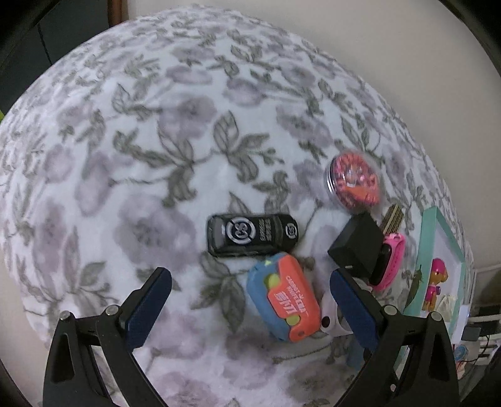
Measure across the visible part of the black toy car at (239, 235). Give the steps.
Real span ≈ 7.2 cm
Opposite edges: (206, 236), (299, 234)
Span in the image = √((299 - 206)² + (236 - 234)²) = 93 px
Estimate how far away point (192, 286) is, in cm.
13.4
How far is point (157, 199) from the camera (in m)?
0.145
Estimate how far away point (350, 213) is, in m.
0.178
